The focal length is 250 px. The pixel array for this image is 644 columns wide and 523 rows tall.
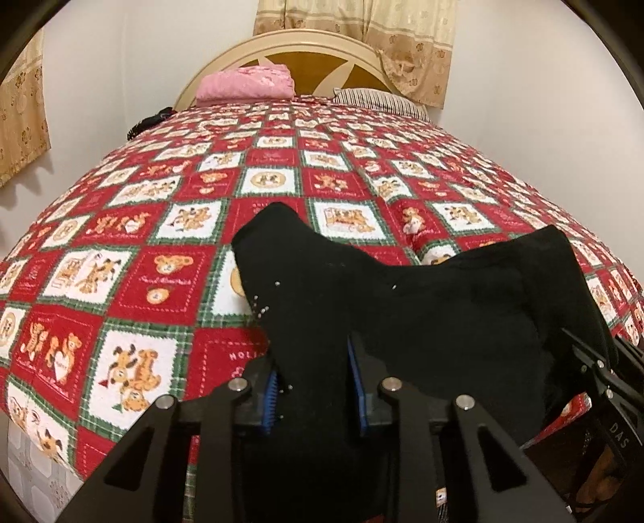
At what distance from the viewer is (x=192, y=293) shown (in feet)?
0.614

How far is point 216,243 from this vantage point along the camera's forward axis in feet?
0.769

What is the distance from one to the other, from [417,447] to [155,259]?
257 millimetres

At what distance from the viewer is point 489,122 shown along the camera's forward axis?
1.469m

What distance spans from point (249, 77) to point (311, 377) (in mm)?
1558

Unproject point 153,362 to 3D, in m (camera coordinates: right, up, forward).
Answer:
(-0.115, -0.063, 0.140)

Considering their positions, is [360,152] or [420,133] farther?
[420,133]

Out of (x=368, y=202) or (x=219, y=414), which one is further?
(x=368, y=202)

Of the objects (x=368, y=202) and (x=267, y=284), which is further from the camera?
(x=368, y=202)

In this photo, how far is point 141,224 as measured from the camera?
0.832ft

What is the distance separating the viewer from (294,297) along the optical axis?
11.8 centimetres

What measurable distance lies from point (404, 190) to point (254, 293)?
1.038 ft

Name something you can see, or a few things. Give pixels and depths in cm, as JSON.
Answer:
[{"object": "black pants", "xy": [423, 306], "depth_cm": 14.0}, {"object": "quilted bed", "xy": [161, 225], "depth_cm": 25.3}]

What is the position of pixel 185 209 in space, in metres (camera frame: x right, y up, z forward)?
(-0.167, 0.083, 0.280)

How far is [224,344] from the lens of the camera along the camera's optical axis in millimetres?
159

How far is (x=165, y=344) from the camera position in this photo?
0.151 metres

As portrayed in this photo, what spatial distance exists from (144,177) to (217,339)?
0.400 meters

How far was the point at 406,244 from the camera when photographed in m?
0.263
